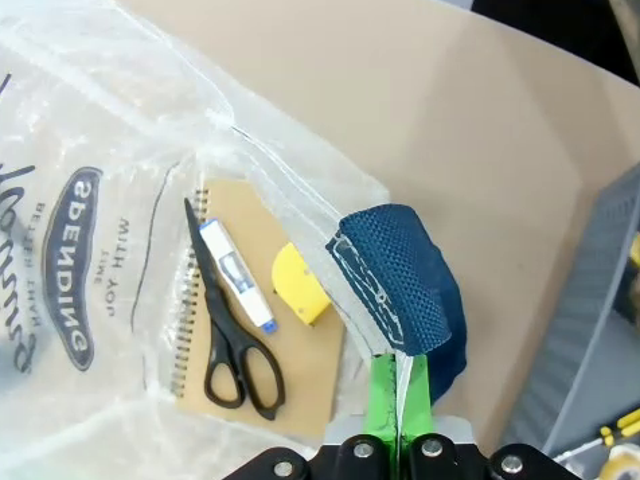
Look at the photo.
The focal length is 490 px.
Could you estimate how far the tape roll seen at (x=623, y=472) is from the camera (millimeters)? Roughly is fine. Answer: 282
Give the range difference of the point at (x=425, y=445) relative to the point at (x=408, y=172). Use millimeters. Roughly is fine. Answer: -275
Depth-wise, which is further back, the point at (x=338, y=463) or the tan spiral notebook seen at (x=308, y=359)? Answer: tan spiral notebook seen at (x=308, y=359)
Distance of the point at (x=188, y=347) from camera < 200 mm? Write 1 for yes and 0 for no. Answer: 0
